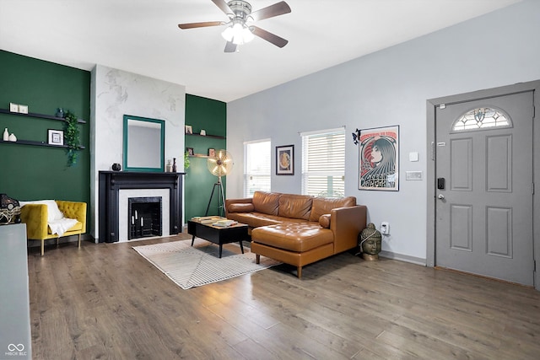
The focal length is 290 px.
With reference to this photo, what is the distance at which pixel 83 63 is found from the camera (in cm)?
485

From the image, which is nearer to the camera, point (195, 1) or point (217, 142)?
point (195, 1)

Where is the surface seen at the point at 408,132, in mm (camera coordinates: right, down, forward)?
(1936, -659, 3990)

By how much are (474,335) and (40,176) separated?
6.01m

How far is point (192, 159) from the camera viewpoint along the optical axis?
6.62m

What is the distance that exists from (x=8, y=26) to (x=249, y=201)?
4.38 metres

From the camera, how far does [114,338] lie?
204 centimetres

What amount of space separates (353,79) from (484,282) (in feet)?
10.7

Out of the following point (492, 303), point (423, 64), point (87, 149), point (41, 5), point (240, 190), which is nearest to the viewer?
point (492, 303)

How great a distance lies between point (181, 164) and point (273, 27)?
3.42 metres

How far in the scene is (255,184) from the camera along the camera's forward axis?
21.6 feet

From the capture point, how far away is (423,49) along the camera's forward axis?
384cm

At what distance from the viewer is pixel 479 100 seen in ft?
11.2

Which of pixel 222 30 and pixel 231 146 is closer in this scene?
pixel 222 30

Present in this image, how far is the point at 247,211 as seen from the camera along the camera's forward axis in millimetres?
5629

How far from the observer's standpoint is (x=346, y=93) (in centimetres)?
470

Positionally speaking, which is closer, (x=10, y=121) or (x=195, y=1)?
(x=195, y=1)

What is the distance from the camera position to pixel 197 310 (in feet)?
8.10

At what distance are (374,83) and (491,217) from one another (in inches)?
93.7

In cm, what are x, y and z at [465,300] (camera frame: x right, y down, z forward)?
(185, 115, 272)

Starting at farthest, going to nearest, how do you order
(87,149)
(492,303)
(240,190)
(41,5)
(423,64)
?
(240,190) > (87,149) > (423,64) > (41,5) > (492,303)

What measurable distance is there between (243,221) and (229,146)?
104 inches

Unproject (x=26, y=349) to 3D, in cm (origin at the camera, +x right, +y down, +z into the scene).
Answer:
(-38, 27, 45)
